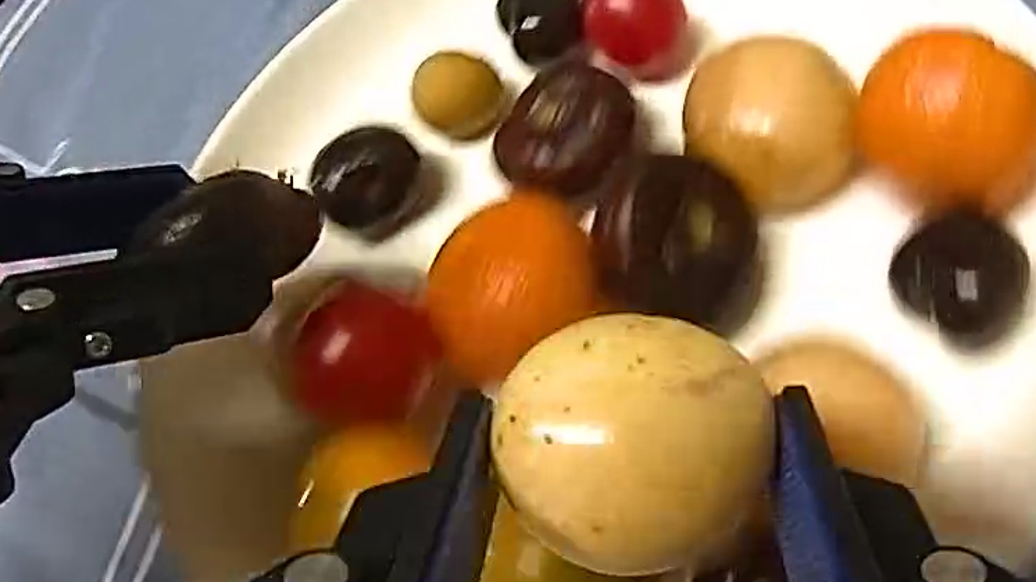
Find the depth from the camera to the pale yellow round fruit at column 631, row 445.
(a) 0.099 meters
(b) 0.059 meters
a
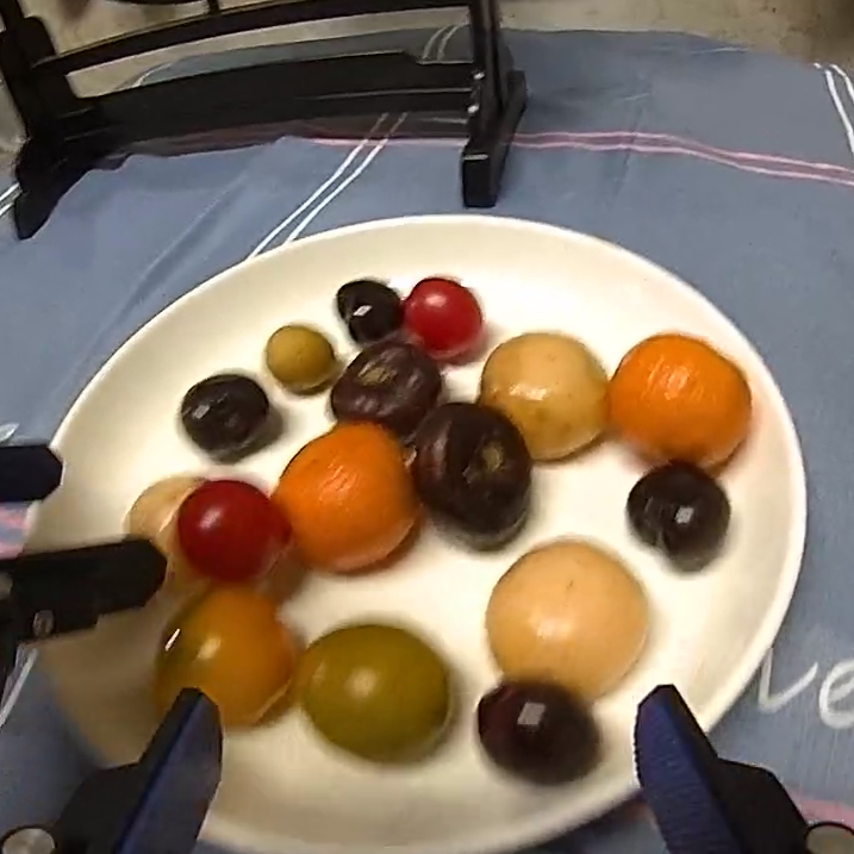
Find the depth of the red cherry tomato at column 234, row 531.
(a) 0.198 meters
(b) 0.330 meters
a
